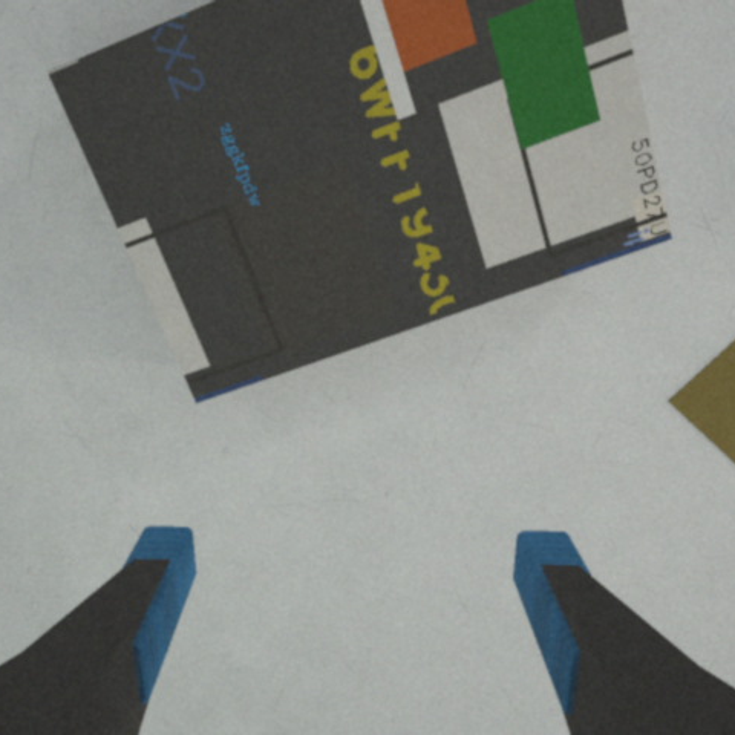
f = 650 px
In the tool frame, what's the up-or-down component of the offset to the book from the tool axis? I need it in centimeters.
7.2 up
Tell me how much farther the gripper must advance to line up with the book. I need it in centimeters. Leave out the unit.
12.0
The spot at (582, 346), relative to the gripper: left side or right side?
right
